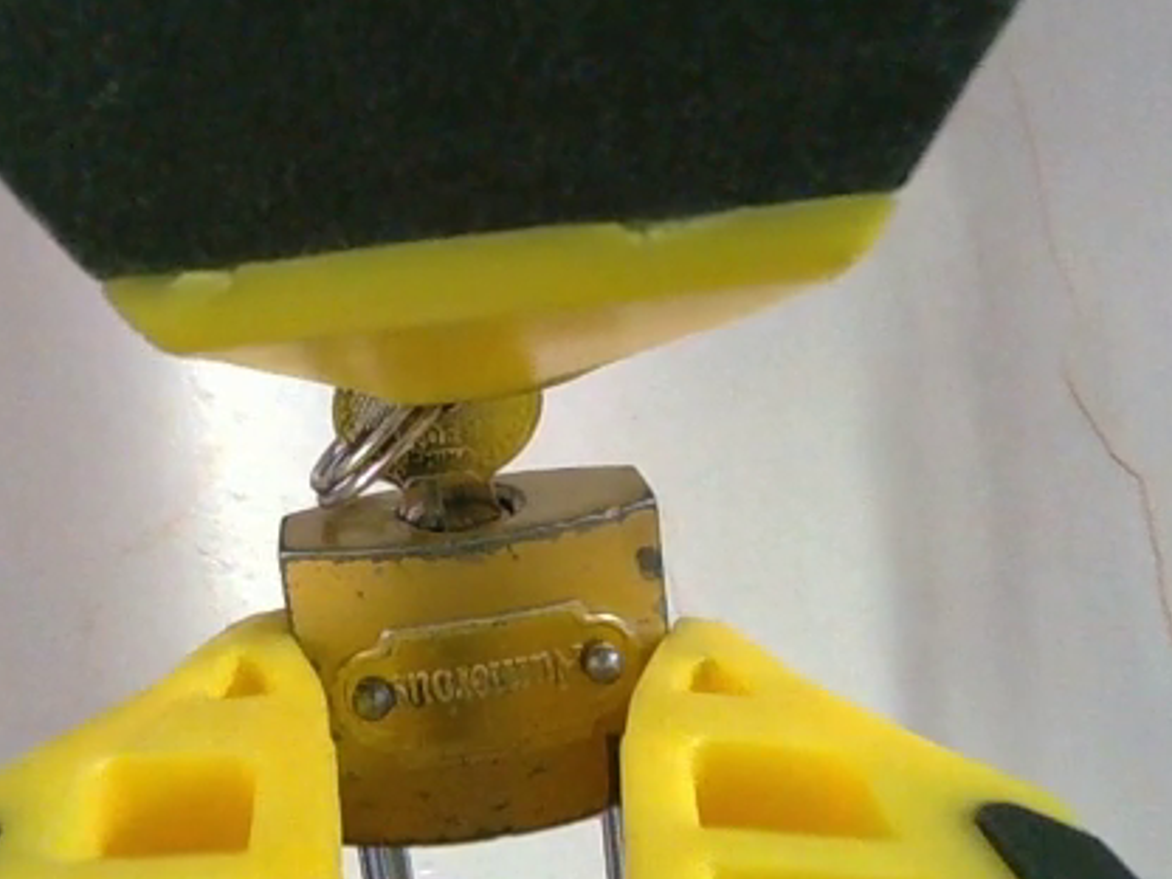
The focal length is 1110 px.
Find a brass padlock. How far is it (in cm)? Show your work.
Pixel: (477, 652)
Edge pixels: (326, 681), (663, 632)
Size in pixels = sqrt((663 - 326)^2 + (681 - 632)^2) = 341 px
Physical size: about 2.6 cm
Depth = focal length * physical size / size in pixels = 1110 * 2.6 / 341 = 8.5 cm
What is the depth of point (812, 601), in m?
0.166
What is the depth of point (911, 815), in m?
0.062
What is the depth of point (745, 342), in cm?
16.6
